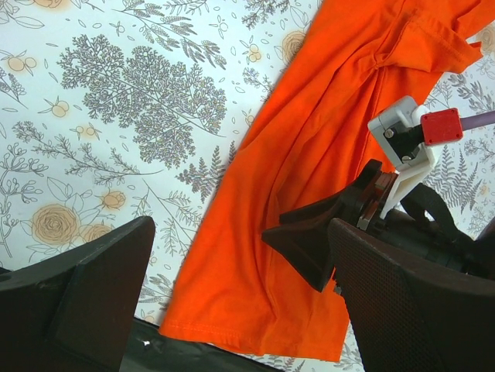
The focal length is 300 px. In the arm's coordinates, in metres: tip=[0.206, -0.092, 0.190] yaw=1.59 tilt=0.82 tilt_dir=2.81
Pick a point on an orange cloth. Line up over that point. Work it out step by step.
Orange cloth: at (370, 53)
Spot straight below the gripper: (180, 187)
Gap right in the picture ≈ 0.207 m
Gap up in the picture ≈ 0.147 m
Picture right, in the arm's axes = (cos(yaw), sin(yaw)) = (cos(1.59), sin(1.59)) = (-0.019, 1.000)
Picture up, in the arm's axes = (-sin(yaw), cos(yaw)) = (-1.000, -0.019)
Move = gap right · picture right + gap up · picture up = 0.207 · (-0.019, 1.000) + 0.147 · (-1.000, -0.019) = (-0.151, 0.204) m
Target = tip + move = (0.206, -0.092) + (-0.151, 0.204) = (0.055, 0.112) m
Distance to move = √((-0.151)² + 0.204²) = 0.254 m
Already lined up (within 0.02 m)? 0.254 ≥ 0.02, so no
